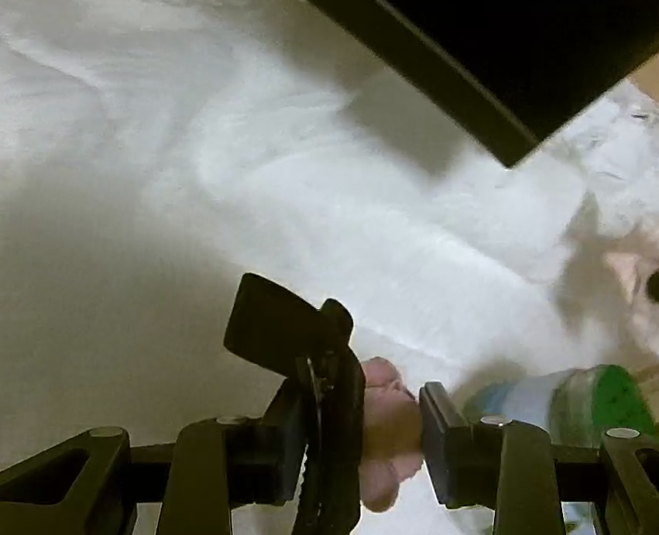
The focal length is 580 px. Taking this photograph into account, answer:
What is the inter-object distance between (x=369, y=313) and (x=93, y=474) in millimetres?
211

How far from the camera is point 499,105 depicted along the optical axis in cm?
19.2

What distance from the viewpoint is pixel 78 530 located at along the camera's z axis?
0.064 m

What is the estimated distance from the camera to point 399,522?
0.238 m

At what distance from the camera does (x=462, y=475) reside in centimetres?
9.8

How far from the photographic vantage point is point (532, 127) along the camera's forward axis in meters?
0.196

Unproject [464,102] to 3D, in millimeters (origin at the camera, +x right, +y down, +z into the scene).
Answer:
(47, -58, 194)

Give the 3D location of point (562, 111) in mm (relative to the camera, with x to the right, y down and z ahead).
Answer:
(83, -56, 189)

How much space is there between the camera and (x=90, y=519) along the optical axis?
0.069 meters

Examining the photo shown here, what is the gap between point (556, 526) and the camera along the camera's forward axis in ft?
0.220

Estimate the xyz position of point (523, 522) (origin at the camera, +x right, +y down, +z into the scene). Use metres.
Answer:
(0.026, 0.034, 0.069)

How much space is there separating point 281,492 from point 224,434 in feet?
0.051

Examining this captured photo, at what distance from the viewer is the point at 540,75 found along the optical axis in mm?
180

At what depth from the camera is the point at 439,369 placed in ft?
0.988
